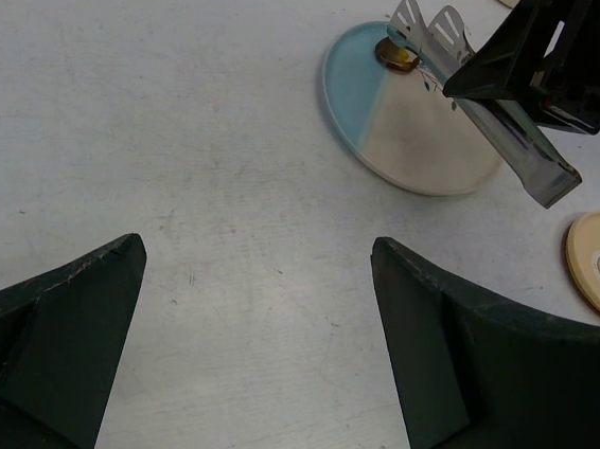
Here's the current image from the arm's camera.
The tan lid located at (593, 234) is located 42 centimeters from the end effector's fingertips.
